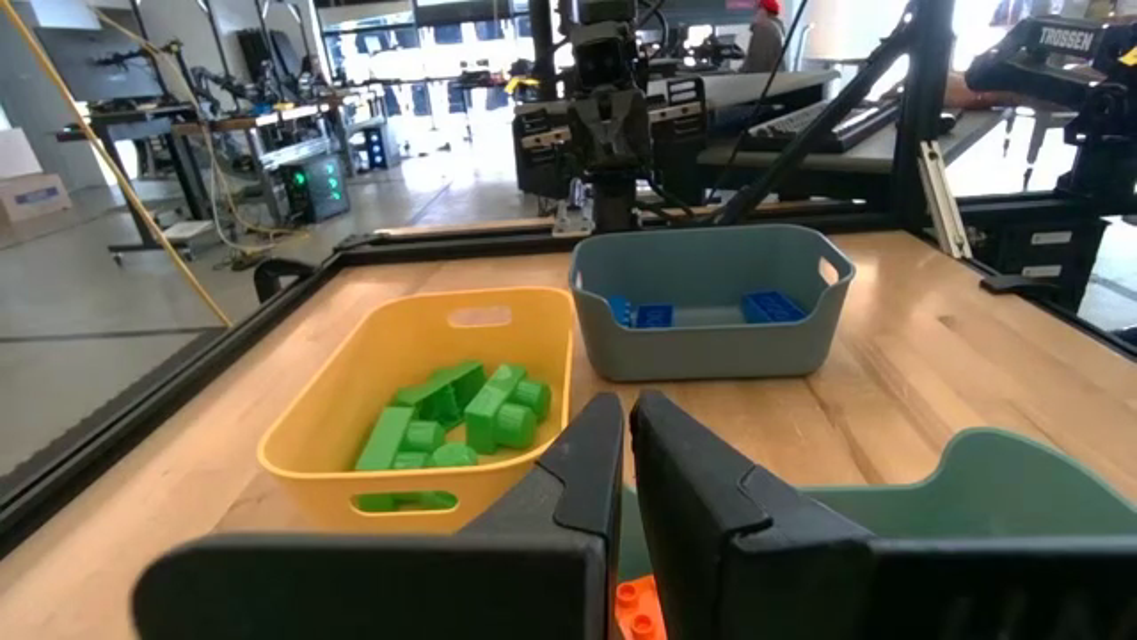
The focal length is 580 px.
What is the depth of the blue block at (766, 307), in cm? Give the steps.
Real size ≈ 4.5 cm
Edge pixels: (743, 307), (796, 307)
Size in the image = 796 - 743 = 53 px
Distance from the camera = focal length × real size / size in the image = 580 × 4.5 / 53 = 49.2 cm
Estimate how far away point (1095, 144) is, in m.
0.684
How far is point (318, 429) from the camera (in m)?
0.313
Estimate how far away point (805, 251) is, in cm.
48.7
